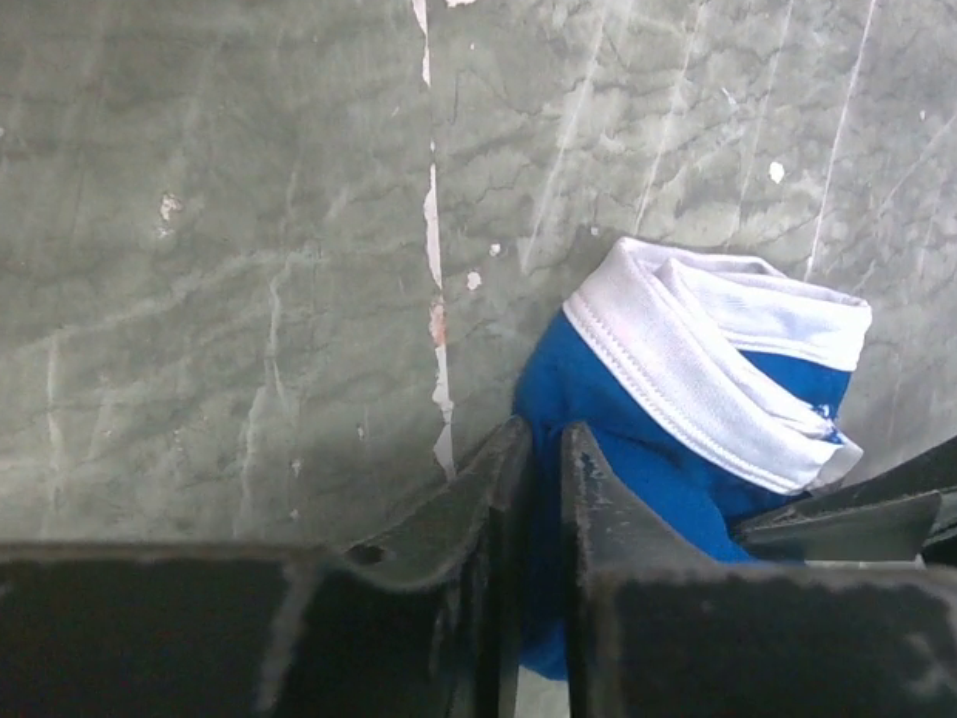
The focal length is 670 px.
Query: From the jaws, how far left or right is the white waistband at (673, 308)? Tell me briefly.
Result: For the white waistband: 2.9cm to the right.
Query: Relative to my fingertips, how far to the side is the blue cloth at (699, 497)? Tell me briefly.
Result: 3.7cm to the right, approximately.
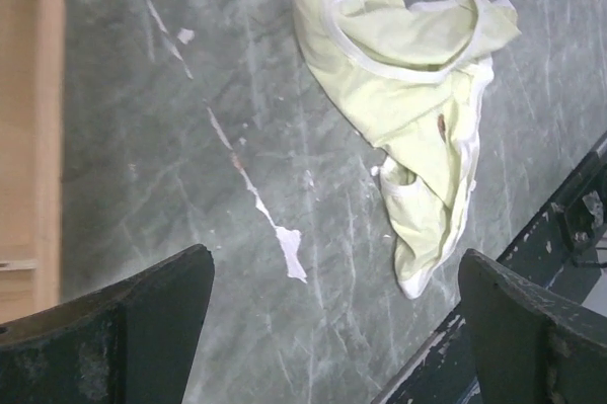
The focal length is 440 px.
Query: From the jaws, how far left or right is the cloth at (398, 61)? Tell me briefly.
Result: For the cloth: 3.5cm to the right.
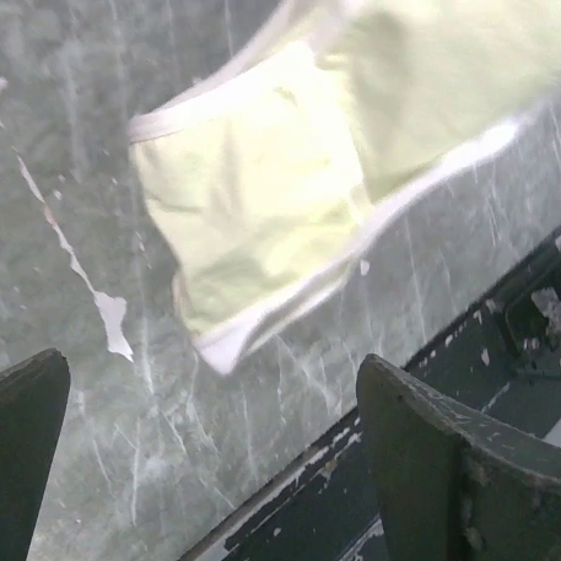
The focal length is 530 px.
Query: From the jaws, how far left or right is the underwear? Tell me briefly.
Result: For the underwear: 5.1cm to the right.
